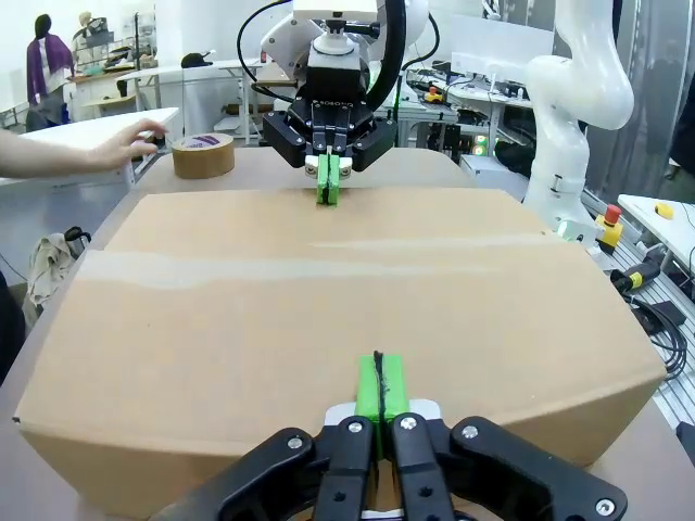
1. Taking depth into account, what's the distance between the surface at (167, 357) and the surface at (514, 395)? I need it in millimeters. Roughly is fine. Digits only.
149
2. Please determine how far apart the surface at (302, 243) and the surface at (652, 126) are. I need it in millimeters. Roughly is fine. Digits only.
3741
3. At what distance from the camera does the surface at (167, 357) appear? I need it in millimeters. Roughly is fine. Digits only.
155
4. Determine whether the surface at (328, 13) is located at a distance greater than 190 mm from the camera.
yes
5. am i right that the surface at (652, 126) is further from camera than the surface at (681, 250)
yes
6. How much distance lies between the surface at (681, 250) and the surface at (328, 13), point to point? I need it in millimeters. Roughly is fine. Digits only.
918
